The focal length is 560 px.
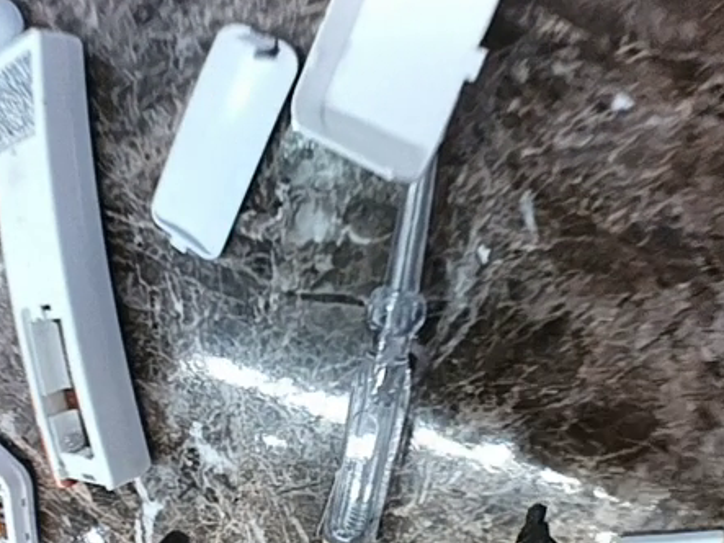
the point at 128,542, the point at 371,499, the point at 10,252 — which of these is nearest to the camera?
the point at 371,499

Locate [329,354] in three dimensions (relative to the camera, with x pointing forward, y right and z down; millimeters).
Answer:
(140, -8, 21)

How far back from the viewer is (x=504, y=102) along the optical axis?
0.379 ft

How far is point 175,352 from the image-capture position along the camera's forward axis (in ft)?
0.529

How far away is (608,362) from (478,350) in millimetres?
30

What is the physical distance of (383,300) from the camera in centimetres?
12.6

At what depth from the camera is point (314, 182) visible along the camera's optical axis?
5.34 inches

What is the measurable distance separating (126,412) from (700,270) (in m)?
0.162

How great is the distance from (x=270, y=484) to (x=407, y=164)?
0.100 meters

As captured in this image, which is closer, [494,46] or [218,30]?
[494,46]

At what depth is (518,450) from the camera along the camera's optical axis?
0.408 feet

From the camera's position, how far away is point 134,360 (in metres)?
0.169

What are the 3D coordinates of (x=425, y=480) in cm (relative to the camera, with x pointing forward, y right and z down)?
(13.5, 1.6, 5.3)

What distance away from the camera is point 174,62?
148 millimetres

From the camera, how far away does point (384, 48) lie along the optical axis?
0.119 meters

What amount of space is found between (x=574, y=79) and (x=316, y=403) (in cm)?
10.1

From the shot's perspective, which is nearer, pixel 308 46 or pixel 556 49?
pixel 556 49

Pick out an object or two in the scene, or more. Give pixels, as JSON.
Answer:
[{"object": "clear-handled screwdriver", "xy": [376, 424]}]
